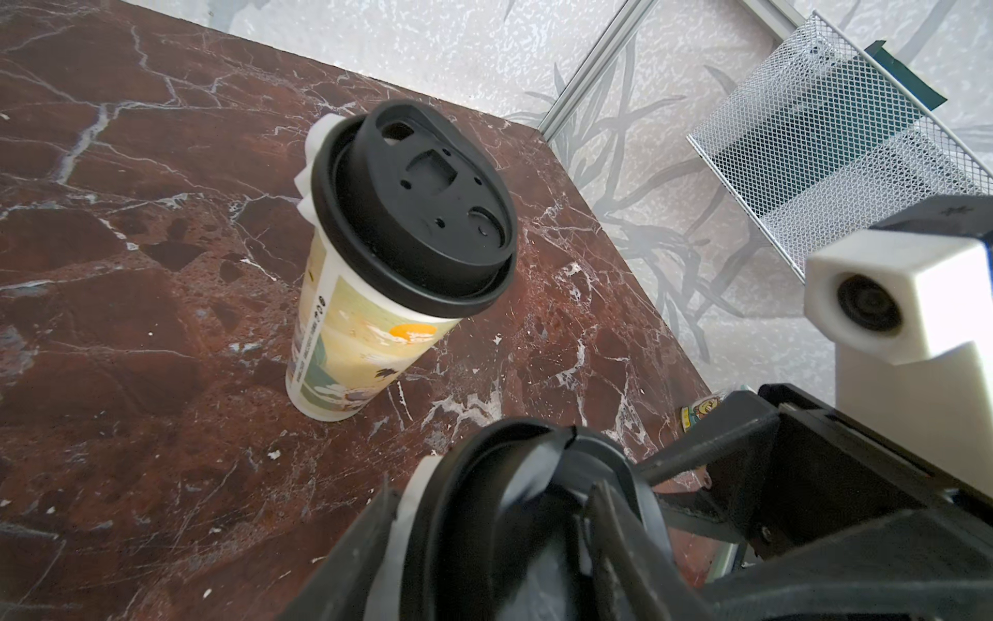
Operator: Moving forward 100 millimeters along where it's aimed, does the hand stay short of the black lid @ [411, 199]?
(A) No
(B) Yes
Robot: (A)
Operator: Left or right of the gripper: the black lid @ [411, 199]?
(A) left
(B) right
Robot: (A)
